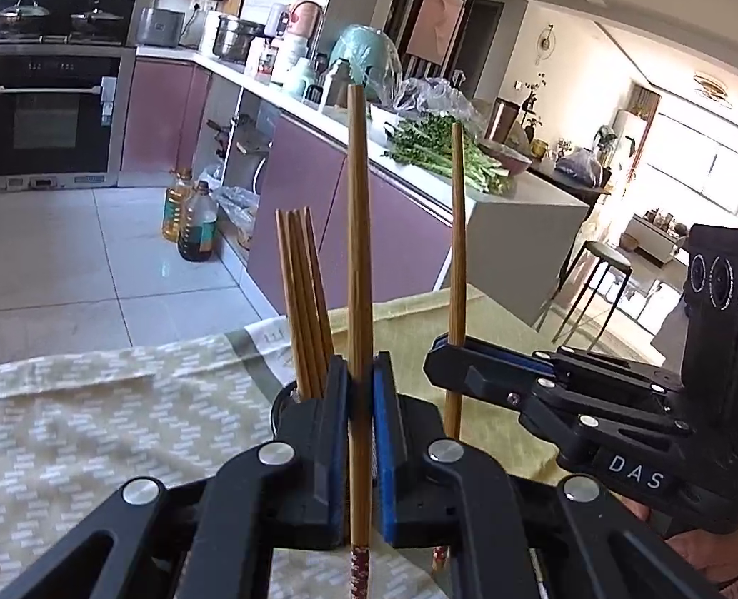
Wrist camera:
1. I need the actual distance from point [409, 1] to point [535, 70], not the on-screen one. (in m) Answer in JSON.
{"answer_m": 1.99}
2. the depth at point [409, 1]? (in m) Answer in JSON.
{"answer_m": 2.98}
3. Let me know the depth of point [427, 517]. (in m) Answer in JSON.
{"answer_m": 0.07}
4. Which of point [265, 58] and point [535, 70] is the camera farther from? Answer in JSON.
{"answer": "point [535, 70]"}
